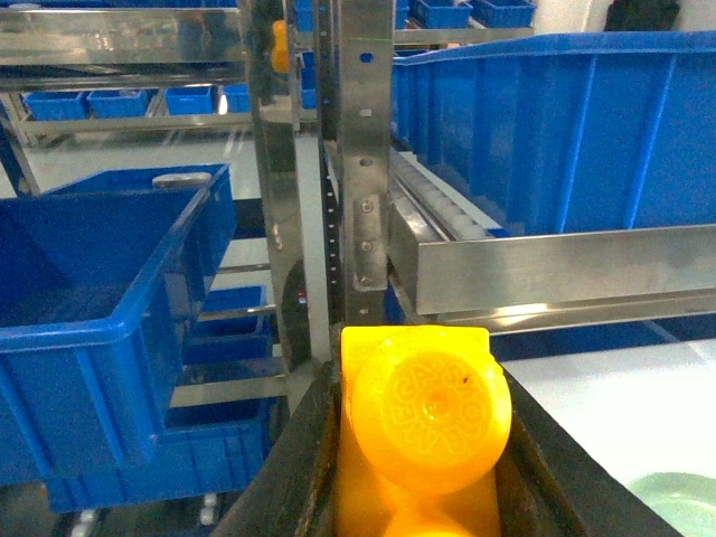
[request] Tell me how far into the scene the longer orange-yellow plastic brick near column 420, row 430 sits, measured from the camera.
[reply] Roughly 6.9 centimetres.
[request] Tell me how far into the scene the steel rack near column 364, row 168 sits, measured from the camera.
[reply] Roughly 47.9 centimetres.
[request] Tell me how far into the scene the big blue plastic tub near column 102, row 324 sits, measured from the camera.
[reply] Roughly 36.1 centimetres.
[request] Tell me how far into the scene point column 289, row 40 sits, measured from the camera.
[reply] Roughly 39.1 centimetres.
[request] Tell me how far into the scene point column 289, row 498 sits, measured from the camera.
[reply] Roughly 6.2 centimetres.
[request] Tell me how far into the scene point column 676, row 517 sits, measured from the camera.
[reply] Roughly 36.9 centimetres.
